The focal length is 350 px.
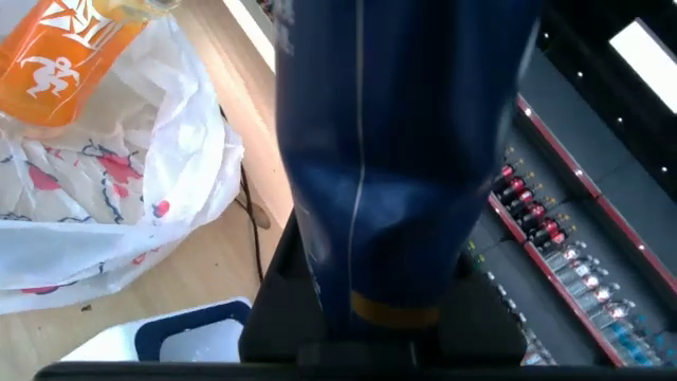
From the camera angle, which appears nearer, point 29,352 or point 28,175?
point 29,352

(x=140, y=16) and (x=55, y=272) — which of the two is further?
(x=140, y=16)

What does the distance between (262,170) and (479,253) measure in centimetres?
143.9

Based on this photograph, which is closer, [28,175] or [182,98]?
[28,175]

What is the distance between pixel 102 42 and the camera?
26.2 centimetres

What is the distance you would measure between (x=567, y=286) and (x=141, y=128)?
1.740m

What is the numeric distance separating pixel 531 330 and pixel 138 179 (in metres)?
1.791

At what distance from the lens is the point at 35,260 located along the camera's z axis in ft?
0.690

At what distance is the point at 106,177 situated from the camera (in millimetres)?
329

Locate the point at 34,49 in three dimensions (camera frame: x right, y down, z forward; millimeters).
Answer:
(-221, -104, 253)

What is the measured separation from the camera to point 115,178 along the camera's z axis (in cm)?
33.9

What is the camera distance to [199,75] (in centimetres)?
37.2

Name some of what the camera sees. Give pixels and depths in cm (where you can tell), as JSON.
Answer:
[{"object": "blue pouch", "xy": [401, 158]}, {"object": "scanner box", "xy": [190, 333], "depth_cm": 22.3}]

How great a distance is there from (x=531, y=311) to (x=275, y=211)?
1.541 m

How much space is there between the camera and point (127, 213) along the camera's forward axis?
0.318 metres

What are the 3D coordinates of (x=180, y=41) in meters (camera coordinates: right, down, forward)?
(-0.161, -0.155, 0.359)

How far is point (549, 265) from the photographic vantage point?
1.528 metres

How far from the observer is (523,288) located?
63.28 inches
